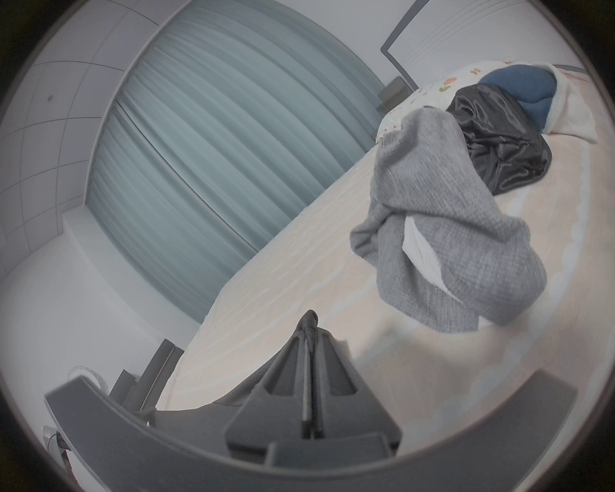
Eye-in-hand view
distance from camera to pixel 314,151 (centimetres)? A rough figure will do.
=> 112
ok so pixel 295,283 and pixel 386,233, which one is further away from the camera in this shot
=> pixel 295,283
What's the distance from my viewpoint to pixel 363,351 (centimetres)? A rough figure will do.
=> 14
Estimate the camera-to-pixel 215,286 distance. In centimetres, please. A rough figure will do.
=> 167
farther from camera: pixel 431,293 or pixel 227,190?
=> pixel 227,190
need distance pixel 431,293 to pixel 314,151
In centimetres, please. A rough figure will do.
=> 125
